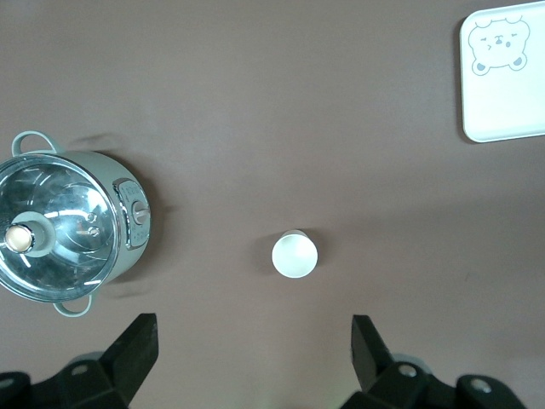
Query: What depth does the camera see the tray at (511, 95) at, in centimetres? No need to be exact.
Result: 58 cm
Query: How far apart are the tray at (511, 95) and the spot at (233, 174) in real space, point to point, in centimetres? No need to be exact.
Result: 52 cm
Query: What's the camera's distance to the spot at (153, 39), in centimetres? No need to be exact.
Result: 60 cm
